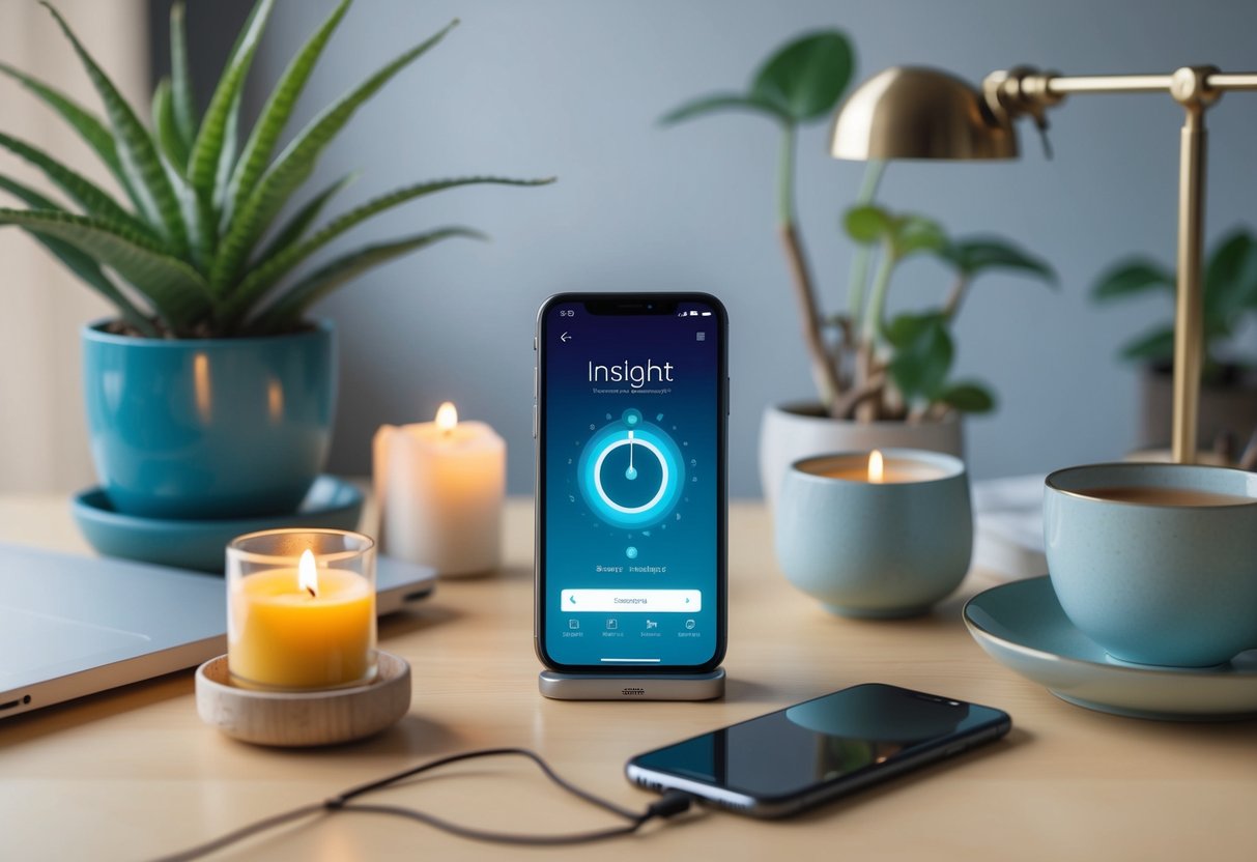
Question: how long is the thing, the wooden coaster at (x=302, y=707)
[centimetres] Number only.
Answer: 7.8

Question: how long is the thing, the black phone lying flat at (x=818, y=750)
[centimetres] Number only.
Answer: 13.9

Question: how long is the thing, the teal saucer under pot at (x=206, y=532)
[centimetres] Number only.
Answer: 13.1

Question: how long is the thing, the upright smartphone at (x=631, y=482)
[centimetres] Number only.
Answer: 15.5

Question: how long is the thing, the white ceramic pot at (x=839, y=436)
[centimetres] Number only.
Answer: 10.8

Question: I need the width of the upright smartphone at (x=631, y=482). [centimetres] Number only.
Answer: 7.5

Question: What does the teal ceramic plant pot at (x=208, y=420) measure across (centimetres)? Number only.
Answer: 11.5

